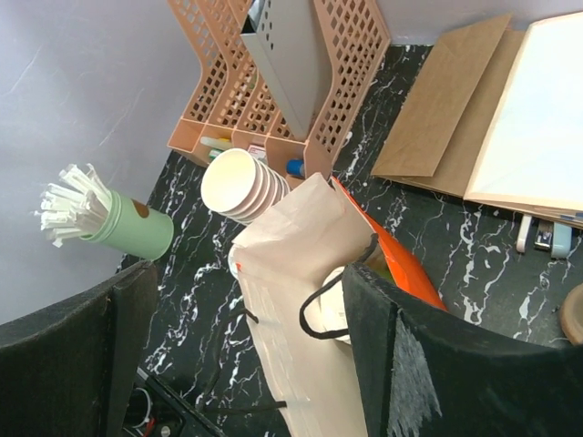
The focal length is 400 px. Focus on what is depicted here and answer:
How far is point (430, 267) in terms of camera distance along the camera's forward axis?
1.764 feet

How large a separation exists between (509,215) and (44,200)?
0.75 metres

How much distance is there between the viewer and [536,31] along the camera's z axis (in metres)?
0.55

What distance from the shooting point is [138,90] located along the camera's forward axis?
33.64 inches

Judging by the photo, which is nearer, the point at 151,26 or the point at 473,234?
the point at 473,234

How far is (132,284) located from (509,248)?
1.626 feet

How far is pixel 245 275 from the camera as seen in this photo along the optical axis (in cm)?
36.3

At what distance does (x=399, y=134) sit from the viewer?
0.59 m

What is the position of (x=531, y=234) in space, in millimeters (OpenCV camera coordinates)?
(285, 19, 484)

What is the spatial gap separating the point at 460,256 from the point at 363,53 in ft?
1.18

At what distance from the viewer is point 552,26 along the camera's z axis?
535mm

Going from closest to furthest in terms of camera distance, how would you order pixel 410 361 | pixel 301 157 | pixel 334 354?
pixel 410 361, pixel 334 354, pixel 301 157

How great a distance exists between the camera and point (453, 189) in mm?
515

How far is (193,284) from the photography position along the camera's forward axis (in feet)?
2.44

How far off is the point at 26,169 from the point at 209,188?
446mm

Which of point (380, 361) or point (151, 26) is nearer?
point (380, 361)

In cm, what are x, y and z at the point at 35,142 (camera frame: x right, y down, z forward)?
(-48.6, -14.5, 71.7)

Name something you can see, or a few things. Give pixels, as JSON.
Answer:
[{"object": "bag", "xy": [306, 304]}, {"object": "white lid", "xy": [333, 315]}]
